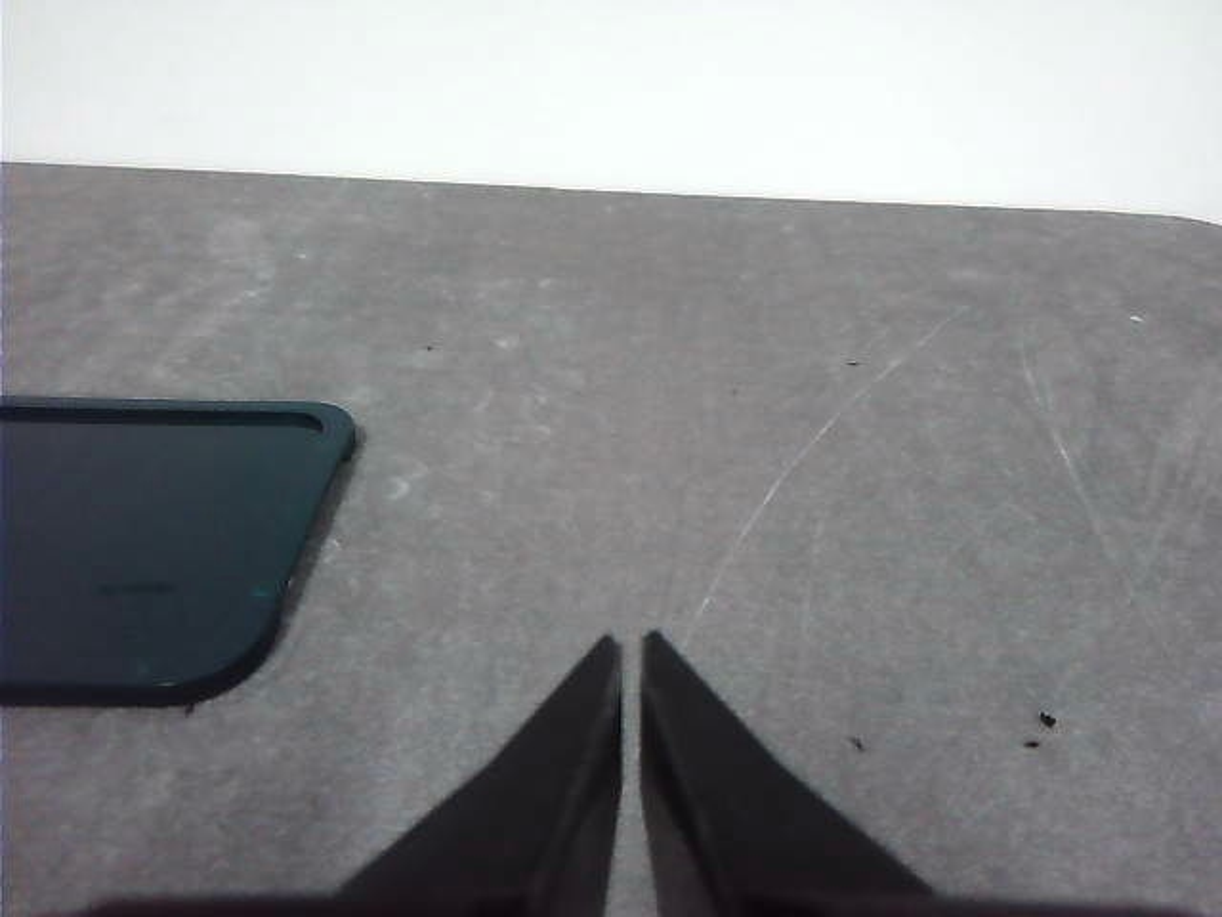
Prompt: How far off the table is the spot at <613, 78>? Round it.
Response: It's 8 centimetres up.

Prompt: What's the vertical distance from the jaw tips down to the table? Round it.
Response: The drop is 11 centimetres.

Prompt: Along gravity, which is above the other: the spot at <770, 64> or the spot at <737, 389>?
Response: The spot at <770, 64> is higher.

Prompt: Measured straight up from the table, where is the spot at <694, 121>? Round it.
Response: Its height is 6 centimetres.

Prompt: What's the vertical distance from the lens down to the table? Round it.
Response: The camera is at 21 centimetres.

